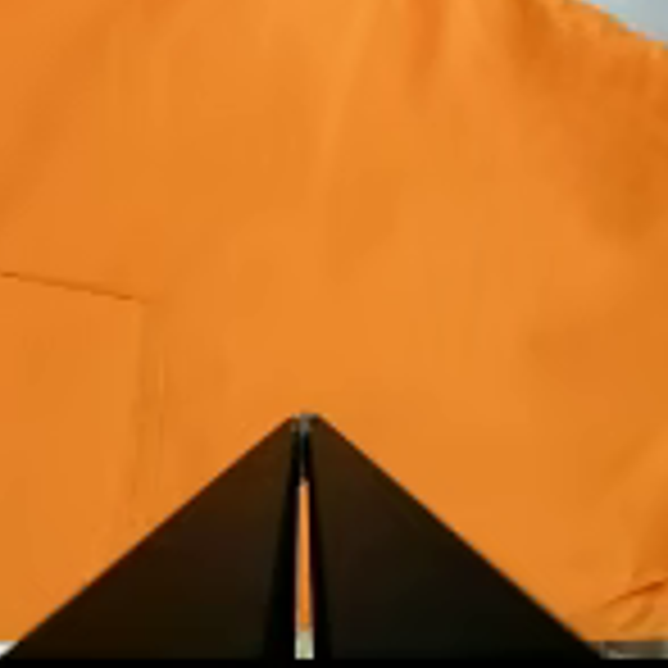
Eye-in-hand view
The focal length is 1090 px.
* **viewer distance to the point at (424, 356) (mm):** 384
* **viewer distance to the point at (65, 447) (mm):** 319
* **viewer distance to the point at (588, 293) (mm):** 420
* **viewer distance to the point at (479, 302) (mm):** 396
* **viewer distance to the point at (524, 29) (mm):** 408
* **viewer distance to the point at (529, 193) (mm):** 409
